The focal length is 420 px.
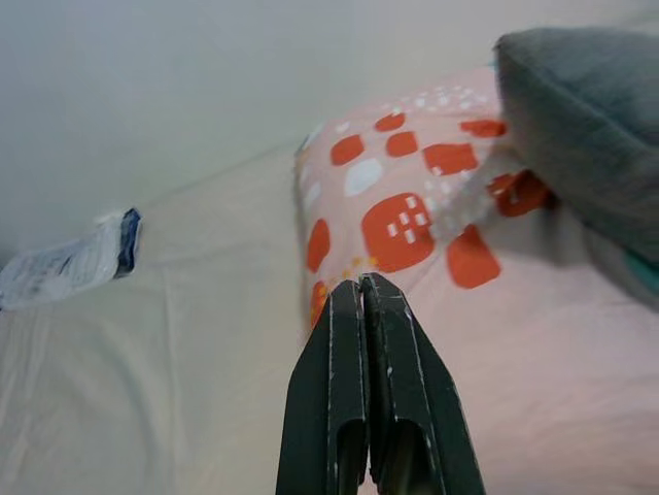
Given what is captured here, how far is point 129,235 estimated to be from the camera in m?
0.807

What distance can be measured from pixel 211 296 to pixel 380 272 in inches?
14.20

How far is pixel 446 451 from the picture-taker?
2.43 inches

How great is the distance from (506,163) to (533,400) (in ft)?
0.727

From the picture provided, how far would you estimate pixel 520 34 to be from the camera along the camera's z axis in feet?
0.712

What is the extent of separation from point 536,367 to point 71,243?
898 mm

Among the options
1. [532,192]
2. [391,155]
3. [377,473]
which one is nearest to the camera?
[377,473]

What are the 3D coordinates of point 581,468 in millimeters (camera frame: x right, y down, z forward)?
(148, 133, 249)

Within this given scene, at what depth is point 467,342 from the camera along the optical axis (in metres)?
0.284

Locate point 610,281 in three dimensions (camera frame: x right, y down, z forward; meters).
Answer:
(0.189, 0.023, 0.285)

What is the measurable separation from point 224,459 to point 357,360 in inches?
17.15

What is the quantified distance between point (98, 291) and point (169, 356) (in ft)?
0.887

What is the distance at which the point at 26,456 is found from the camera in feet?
1.737

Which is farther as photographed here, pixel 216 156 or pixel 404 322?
pixel 216 156

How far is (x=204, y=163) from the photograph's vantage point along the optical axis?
85.2 centimetres

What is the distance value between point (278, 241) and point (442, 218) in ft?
1.143

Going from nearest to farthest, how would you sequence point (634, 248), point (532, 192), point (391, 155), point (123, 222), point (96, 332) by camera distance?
1. point (634, 248)
2. point (532, 192)
3. point (391, 155)
4. point (96, 332)
5. point (123, 222)

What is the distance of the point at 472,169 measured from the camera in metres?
0.396

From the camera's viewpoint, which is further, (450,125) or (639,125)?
(450,125)

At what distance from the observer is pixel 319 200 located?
18.46 inches

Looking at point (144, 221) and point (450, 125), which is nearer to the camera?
point (450, 125)

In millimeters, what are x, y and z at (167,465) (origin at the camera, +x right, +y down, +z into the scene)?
(-184, 240, 456)

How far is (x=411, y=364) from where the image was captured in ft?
0.238
